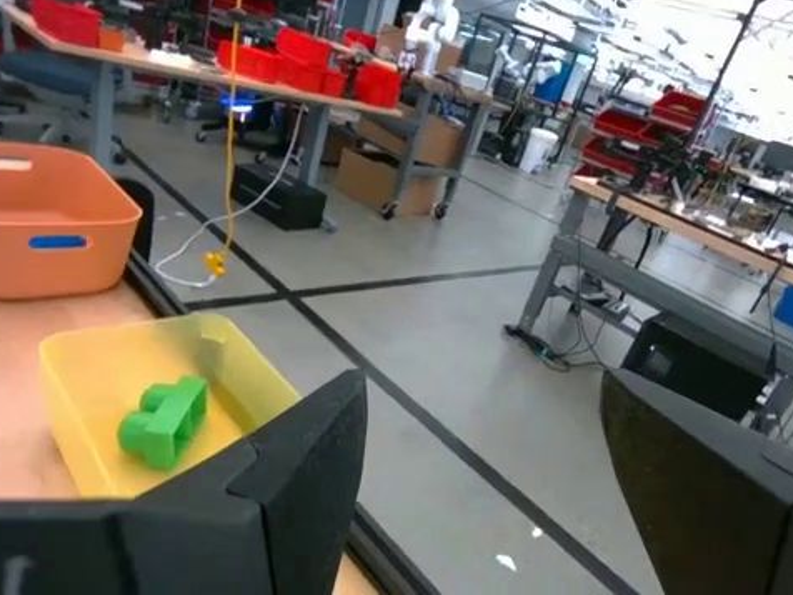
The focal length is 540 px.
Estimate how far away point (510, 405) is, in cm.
211.5
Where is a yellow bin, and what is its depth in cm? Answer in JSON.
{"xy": [104, 362], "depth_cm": 36.3}
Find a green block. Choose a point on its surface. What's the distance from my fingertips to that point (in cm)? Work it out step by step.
Where the fingertips would meet: at (483, 390), depth ≈ 10.9 cm
Green block: at (155, 430), depth ≈ 33.7 cm
Ahead = object depth - fingertip depth = 33.7 - 10.9 = 22.8 cm
Right of the fingertips ≈ -18.4 cm
Down from the fingertips ≈ 6.5 cm
Distance = √(ahead² + right² + down²) = √(22.8² + (-18.4)² + 6.5²) = 30.0 cm
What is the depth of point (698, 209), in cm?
225.0
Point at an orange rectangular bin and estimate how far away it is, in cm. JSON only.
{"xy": [22, 245], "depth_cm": 42.9}
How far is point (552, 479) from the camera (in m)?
1.79
